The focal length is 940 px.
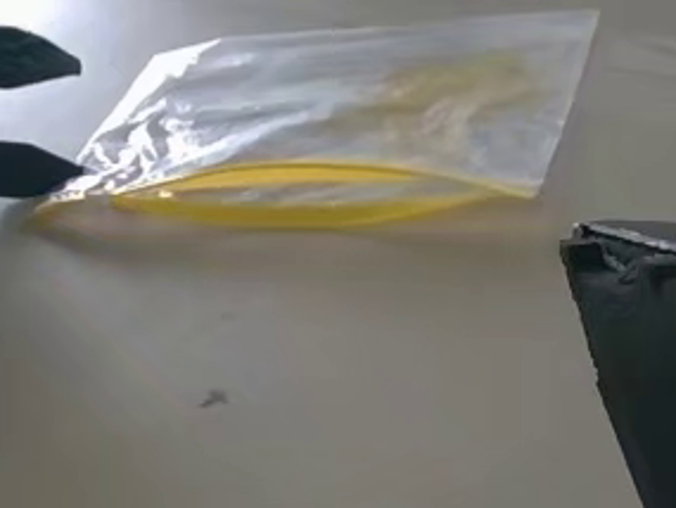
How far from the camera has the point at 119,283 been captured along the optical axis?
0.35 m

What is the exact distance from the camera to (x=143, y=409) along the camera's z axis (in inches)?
11.21

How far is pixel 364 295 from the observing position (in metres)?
0.31

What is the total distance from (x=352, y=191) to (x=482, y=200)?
0.151 feet

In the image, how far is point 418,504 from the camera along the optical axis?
0.24 m

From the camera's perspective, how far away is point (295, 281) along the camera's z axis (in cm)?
32.6

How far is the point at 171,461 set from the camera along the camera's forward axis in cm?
26.4

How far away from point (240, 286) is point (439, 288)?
0.231 feet

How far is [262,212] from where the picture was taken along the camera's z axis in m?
0.35

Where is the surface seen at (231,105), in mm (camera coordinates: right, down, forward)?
(-50, -70, 439)

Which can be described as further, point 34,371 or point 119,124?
point 119,124

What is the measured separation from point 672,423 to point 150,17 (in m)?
0.54

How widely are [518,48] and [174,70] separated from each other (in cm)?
17.7

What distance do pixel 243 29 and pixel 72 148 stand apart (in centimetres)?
13.1

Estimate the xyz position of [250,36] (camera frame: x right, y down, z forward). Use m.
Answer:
(-0.048, -0.119, 0.509)

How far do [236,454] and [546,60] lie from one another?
23.2 centimetres

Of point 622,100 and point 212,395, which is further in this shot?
point 622,100

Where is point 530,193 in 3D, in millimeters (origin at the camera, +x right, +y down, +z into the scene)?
(63, -21, 331)

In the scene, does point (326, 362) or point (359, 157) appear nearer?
point (326, 362)

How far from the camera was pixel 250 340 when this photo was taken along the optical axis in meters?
0.30

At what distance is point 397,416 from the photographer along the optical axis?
10.34 inches
